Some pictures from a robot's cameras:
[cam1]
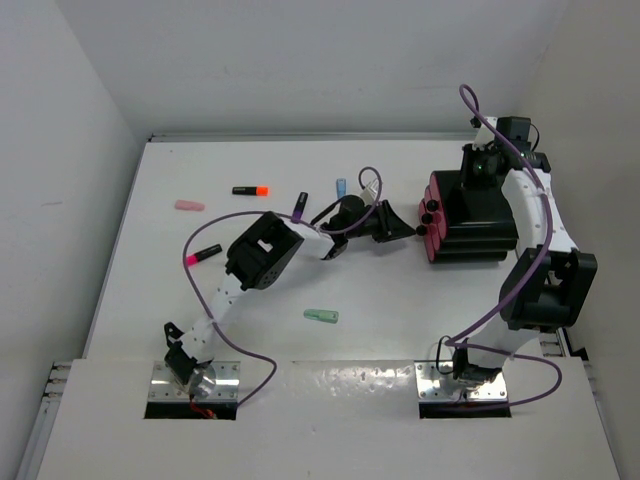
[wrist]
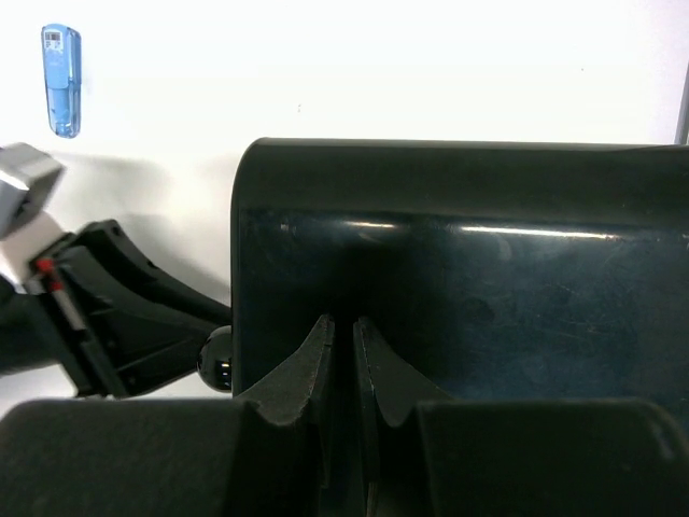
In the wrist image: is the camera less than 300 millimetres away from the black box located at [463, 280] Yes.
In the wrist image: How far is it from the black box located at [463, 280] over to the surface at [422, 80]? 211 millimetres.
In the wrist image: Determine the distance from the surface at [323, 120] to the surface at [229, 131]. 74 millimetres.
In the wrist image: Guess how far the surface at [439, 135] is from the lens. 307 millimetres.
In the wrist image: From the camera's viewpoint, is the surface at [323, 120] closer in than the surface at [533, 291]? No.
